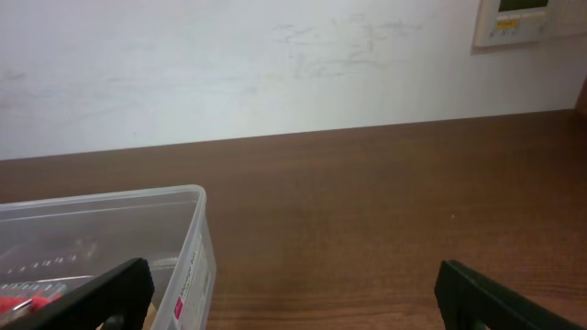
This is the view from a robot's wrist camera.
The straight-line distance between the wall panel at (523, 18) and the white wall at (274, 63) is 0.454 m.
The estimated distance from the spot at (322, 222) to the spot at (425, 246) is 0.120 m.
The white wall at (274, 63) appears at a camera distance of 0.565 m.
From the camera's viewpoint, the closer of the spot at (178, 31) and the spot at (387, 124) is the spot at (178, 31).
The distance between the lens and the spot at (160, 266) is 0.331 m.
